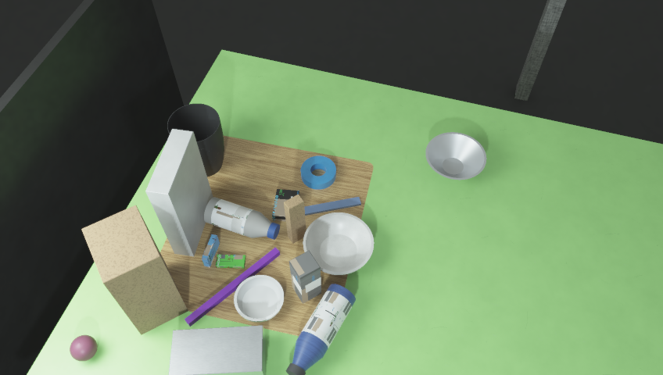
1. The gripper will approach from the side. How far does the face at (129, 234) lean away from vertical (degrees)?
about 90°
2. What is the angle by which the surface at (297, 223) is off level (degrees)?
about 90°
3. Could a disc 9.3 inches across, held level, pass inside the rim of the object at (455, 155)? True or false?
false
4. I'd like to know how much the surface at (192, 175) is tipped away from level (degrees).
about 90°
